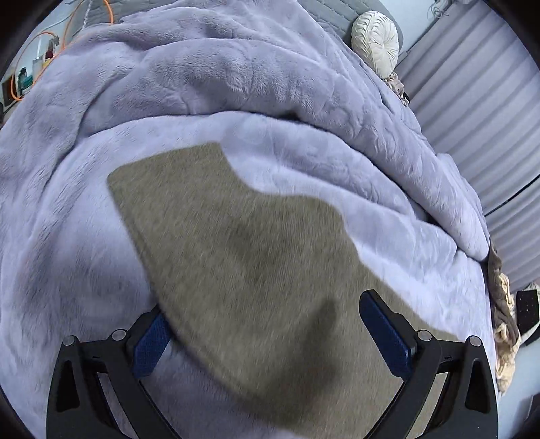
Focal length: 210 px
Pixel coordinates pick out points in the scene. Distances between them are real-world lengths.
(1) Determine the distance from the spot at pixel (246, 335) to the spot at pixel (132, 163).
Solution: About 4.3 in.
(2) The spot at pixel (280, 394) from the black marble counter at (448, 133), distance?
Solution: Black marble counter not found.
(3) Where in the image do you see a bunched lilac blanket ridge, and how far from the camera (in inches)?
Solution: (270, 77), 5.0 in
